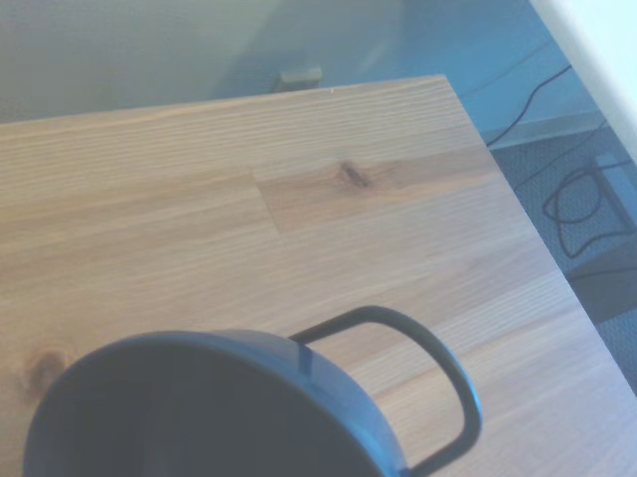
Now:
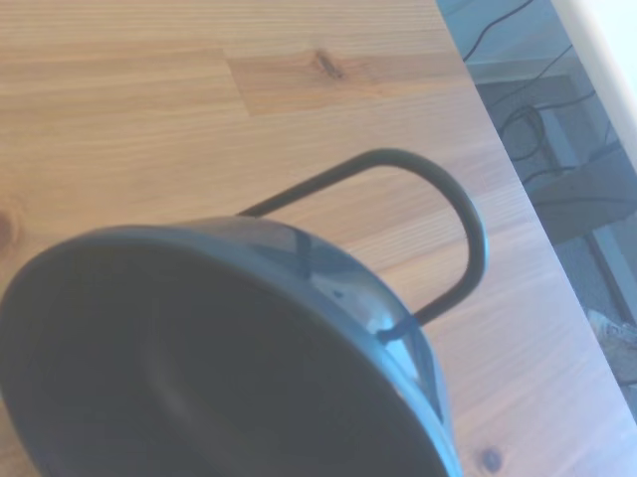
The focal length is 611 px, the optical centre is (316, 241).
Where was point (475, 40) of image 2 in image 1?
[524, 101]
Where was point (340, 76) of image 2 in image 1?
[366, 184]
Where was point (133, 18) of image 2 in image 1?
[169, 156]
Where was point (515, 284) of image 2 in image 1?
[561, 379]
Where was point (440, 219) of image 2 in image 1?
[475, 316]
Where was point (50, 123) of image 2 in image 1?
[93, 264]
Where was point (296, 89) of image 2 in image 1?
[323, 203]
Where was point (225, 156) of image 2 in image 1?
[255, 276]
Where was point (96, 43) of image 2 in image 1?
[134, 184]
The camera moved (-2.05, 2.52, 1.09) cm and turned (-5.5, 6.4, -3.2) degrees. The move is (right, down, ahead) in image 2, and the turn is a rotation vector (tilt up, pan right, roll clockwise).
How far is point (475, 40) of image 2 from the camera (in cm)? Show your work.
Same point in image 1: (524, 101)
Lens distortion: small
With the camera's turn undone = (524, 101) rotated by (5.5, -6.4, 3.2) degrees = (464, 53)
Parallax in y = 53 - 40 = 13 px
Pixels from centre = 53 - 241 = -188 px
Depth = (focal length · move down - pixels from centre · move ahead) / parallax = (611 · 2.52 - (-188) · 1.09) / 13 = (1539.72 - (-204.92)) / 13 = 1744.64 / 13 = 134.2 cm
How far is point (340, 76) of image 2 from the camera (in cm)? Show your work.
Same point in image 1: (366, 184)
Lens distortion: small
With the camera's turn undone = (366, 184) rotated by (5.5, -6.4, 3.2) degrees = (303, 125)
Parallax in y = 125 - 76 = 49 px
Pixels from centre = 125 - 241 = -116 px
Depth = (focal length · move down - pixels from centre · move ahead) / parallax = (611 · 2.52 - (-116) · 1.09) / 49 = (1539.72 - (-126.44)) / 49 = 1666.16 / 49 = 34.0 cm
